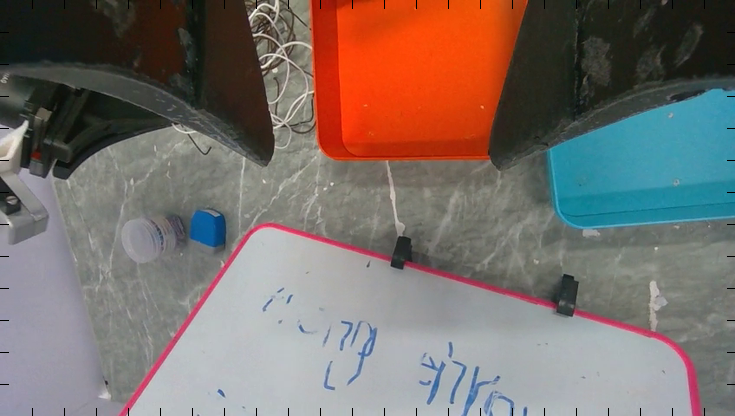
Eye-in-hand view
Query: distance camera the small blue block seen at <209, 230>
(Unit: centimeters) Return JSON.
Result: {"answer_cm": 48.0}
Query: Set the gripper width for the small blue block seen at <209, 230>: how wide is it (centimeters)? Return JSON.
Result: {"answer_cm": 4.8}
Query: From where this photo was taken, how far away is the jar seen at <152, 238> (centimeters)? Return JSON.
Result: {"answer_cm": 47.9}
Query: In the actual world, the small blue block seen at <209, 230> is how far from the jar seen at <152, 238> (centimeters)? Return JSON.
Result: {"answer_cm": 7.5}
